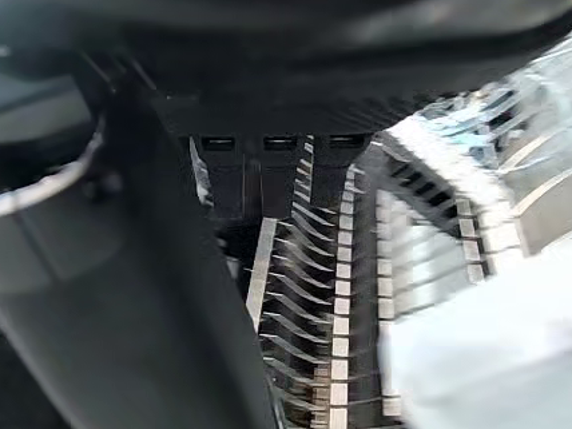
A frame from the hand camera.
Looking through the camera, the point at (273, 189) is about 5.7 inches away.
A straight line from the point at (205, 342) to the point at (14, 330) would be 1.1 inches long.
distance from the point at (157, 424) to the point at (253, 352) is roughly 0.9 inches
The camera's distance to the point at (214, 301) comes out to 2.5 inches.
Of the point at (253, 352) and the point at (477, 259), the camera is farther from the point at (477, 259).
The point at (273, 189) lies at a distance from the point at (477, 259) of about 21.2 inches.
